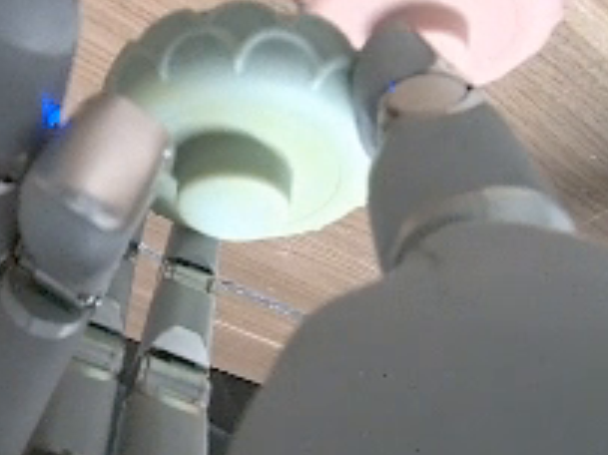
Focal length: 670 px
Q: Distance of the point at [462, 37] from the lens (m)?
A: 0.224 metres
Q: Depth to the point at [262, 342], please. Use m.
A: 0.756 metres
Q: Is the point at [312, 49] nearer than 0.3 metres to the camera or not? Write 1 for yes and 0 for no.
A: 1
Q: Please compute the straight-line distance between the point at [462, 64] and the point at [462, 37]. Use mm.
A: 11 millimetres
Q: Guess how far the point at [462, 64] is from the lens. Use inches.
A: 9.2 inches
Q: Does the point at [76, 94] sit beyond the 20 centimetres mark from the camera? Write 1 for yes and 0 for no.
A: 1
